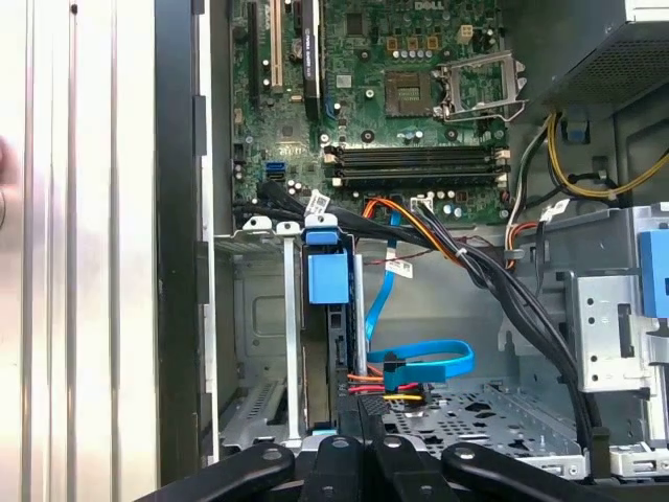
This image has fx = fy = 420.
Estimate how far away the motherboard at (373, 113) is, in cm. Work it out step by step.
Physical span ≈ 24.0 cm
Edge pixels: (233, 113), (508, 113)
Span in pixels = 508 - 233 = 275 px
Depth = focal length · physical span / span in pixels = 420 · 24.0 / 275 = 36.7 cm
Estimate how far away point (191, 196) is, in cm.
20.6
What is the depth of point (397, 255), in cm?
32.2
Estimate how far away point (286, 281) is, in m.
0.224
